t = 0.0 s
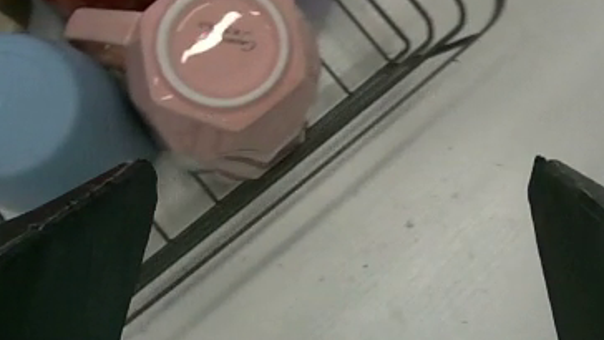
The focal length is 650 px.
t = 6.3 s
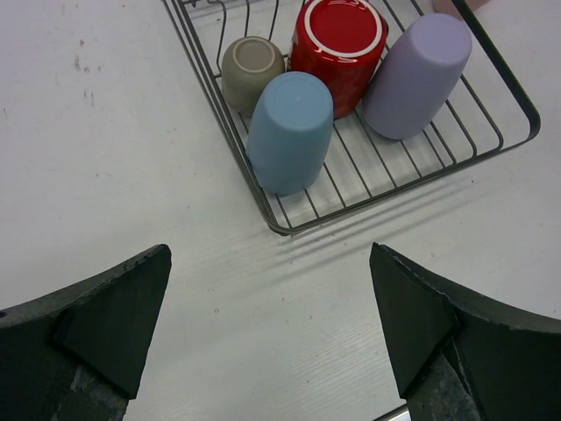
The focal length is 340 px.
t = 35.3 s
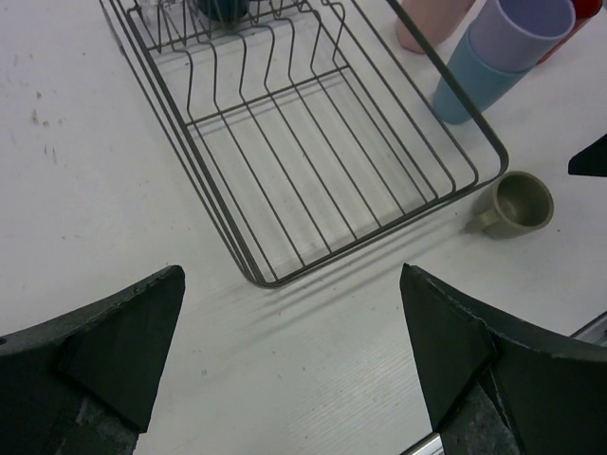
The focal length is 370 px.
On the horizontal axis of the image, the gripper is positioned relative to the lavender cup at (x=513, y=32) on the left.
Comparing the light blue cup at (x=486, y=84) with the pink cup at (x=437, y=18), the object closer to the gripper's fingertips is the light blue cup.
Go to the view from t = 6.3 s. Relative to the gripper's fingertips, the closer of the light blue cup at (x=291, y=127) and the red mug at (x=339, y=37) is the light blue cup.
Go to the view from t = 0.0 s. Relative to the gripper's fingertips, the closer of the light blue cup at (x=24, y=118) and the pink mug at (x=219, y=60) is the pink mug.
